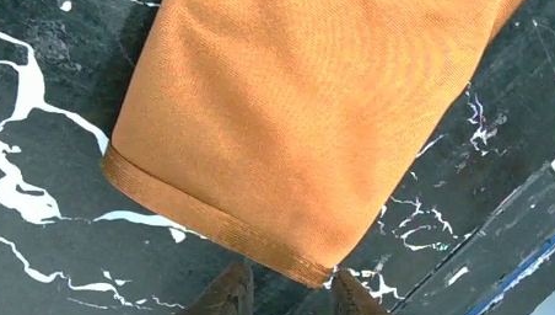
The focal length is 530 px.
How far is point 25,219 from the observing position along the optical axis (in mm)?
158

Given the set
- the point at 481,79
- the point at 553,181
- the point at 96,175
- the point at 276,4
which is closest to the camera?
the point at 276,4

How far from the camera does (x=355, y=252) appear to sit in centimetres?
23.2

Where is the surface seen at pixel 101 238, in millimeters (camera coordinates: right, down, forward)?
(-57, 26, 172)

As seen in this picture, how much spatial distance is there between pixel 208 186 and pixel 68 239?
54mm

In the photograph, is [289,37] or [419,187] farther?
[419,187]

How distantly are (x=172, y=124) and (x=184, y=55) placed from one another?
1.8 centimetres

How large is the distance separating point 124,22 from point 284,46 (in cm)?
4.1

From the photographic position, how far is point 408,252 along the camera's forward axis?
0.812ft

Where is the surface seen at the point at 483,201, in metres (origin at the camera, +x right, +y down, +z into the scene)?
(0.099, 0.021, 0.250)

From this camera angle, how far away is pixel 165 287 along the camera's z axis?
19.6 cm

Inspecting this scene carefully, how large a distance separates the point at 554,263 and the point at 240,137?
0.262 meters

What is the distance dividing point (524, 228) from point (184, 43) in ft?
0.742

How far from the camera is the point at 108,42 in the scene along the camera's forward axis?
0.464 feet

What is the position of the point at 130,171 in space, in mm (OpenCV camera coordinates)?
(-39, 4, 145)

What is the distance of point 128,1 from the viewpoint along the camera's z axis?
138 mm

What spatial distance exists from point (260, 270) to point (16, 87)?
0.114 meters

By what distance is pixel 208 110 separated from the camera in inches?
5.47

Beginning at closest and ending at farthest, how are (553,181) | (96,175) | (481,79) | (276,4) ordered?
1. (276,4)
2. (96,175)
3. (481,79)
4. (553,181)

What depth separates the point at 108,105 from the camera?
0.150 m

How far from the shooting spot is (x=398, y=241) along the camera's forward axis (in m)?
0.239

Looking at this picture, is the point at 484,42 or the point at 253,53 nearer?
the point at 253,53

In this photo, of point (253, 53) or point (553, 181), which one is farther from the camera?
point (553, 181)
